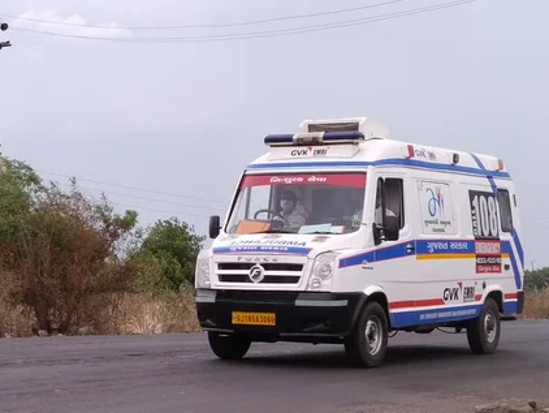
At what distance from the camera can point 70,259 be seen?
87.7ft

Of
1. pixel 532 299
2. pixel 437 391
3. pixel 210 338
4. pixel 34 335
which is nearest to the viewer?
pixel 437 391

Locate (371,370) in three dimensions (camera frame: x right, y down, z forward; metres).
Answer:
(1.24, 2.10, 14.17)

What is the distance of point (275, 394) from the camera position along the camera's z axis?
1153 cm

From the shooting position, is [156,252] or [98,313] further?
[156,252]

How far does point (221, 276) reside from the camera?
46.2 feet

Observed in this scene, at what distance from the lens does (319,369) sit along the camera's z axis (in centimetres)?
1419

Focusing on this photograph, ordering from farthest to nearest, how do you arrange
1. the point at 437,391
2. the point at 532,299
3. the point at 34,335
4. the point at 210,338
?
the point at 532,299 → the point at 34,335 → the point at 210,338 → the point at 437,391

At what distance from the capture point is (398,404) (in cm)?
1113

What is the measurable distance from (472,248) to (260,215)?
3931 mm

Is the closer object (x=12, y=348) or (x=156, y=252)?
(x=12, y=348)

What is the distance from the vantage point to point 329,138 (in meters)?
14.9

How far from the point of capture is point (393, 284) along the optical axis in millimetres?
14630

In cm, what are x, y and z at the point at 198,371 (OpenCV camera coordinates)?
(-92, 200, 1331)

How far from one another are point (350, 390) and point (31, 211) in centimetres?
1656

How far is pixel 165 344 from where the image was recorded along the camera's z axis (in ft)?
60.2

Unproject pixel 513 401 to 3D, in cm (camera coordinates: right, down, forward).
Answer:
(209, 171, 972)

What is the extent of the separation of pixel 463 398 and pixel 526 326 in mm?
18304

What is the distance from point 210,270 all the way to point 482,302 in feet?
16.9

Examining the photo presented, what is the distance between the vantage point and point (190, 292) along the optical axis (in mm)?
29720

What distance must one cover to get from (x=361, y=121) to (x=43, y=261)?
13404mm

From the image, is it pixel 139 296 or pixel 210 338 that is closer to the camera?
pixel 210 338

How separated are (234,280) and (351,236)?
1.58 metres
